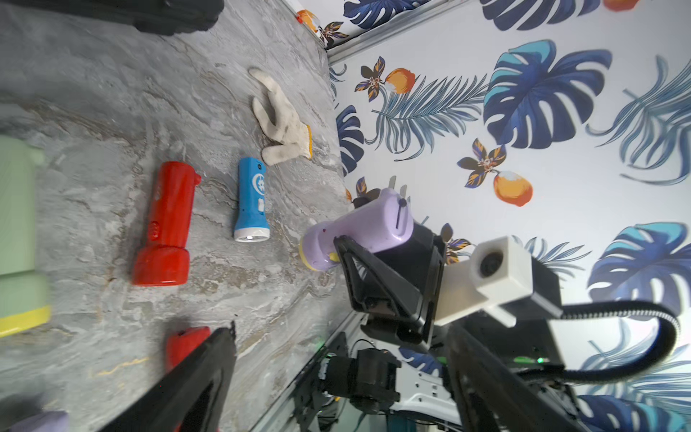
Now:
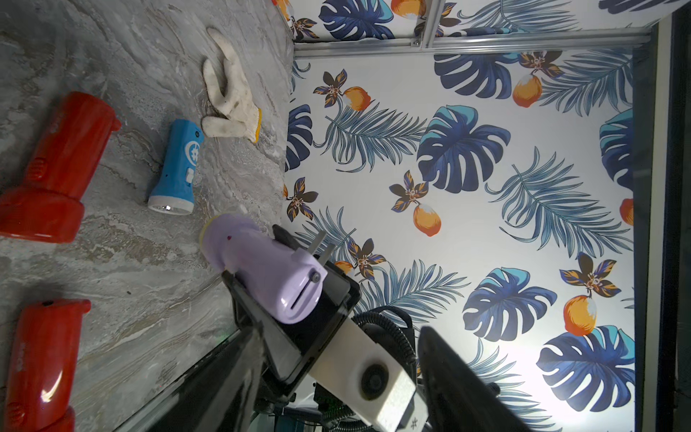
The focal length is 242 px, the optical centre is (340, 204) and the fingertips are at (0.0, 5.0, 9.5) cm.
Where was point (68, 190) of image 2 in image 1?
[176, 242]
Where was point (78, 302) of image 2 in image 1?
[201, 328]
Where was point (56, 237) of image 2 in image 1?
[176, 280]
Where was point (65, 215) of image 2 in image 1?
[178, 262]
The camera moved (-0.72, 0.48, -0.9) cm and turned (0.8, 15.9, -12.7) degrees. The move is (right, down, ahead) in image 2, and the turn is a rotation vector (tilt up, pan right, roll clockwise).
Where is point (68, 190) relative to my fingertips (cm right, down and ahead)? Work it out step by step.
Match in image 1: (176, 242)
Lens distortion: small, but non-square pixels can throw off triangulation
Estimated depth: about 19.5 cm
Right of the camera: about -22.0 cm
Down from the camera: about -1.0 cm
From the fingertips = (right, down, depth) - fingertips = (-22.0, -1.0, 19.5) - (0.0, 5.0, 9.5) = (-22.0, -6.0, 10.0) cm
Between the fingers? no
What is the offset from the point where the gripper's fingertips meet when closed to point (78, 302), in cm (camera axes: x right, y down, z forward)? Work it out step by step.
Match in image 1: (201, 328)
Lens distortion: small, but non-square pixels can throw off triangulation
Estimated depth: about 21.5 cm
Right of the camera: about -23.4 cm
Down from the camera: about 8.2 cm
From the fingertips = (right, down, depth) - fingertips = (-23.4, 8.2, 21.5) - (0.0, 5.0, 9.5) = (-23.4, 3.2, 12.0) cm
Between the fingers? no
